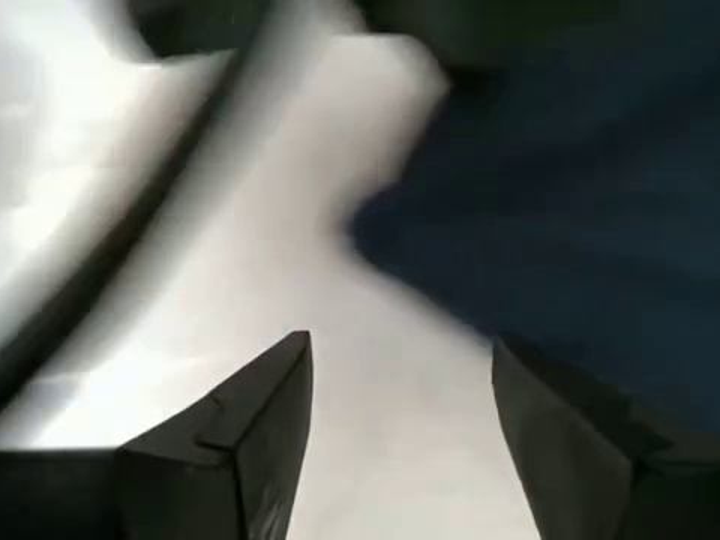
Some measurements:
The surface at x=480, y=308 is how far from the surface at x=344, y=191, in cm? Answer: 8.1 cm.
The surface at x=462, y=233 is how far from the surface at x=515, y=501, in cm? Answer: 10.9 cm.
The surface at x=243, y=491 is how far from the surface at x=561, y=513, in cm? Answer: 4.9 cm.
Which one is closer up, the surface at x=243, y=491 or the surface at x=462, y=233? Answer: The surface at x=243, y=491.
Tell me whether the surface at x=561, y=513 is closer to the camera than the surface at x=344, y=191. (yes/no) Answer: Yes.
